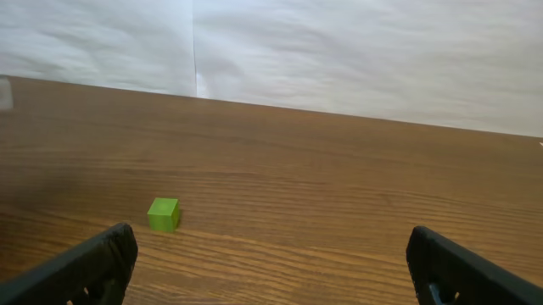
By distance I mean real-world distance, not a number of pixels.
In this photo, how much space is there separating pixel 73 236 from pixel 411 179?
46.3 centimetres

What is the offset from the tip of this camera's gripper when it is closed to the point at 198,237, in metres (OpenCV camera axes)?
(-0.080, 0.062, 0.212)

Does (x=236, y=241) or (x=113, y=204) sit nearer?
(x=236, y=241)

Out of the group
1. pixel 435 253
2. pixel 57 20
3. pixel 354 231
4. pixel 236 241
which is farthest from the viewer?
pixel 57 20

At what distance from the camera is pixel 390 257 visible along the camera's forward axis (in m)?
0.309

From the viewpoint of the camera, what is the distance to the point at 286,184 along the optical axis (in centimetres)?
40.4

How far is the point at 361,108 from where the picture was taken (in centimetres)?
61.5

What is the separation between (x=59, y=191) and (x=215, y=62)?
1.239 ft

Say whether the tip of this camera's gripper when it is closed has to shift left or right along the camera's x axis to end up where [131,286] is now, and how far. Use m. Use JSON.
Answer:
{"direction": "left", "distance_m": 0.129}

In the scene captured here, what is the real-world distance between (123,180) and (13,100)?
1.277ft

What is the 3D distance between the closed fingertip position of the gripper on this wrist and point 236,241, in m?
0.225

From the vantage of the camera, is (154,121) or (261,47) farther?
(261,47)

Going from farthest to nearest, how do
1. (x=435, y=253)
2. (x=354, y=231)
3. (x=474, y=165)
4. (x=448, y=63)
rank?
(x=448, y=63) > (x=474, y=165) > (x=354, y=231) > (x=435, y=253)

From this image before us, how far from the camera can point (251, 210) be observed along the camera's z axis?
353 mm

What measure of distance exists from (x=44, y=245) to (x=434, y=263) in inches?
13.91

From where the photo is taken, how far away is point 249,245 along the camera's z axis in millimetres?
309

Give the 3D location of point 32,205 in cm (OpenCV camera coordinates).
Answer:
(-28.6, 6.0, 33.2)

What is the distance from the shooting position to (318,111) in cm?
63.0

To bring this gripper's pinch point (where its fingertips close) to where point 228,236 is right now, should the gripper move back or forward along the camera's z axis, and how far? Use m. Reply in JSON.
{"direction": "forward", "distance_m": 0.216}

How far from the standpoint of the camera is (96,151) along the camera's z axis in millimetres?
436

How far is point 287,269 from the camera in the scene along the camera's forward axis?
11.24 inches

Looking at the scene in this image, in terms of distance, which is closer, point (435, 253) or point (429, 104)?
point (435, 253)

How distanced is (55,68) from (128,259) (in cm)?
75.5

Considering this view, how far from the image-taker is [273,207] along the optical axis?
1.189 ft

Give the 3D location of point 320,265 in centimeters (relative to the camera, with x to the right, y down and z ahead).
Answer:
(5.3, 11.7, 29.3)

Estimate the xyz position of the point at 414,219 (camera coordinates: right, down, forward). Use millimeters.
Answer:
(190, 84, 364)

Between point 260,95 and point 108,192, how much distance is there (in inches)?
14.72
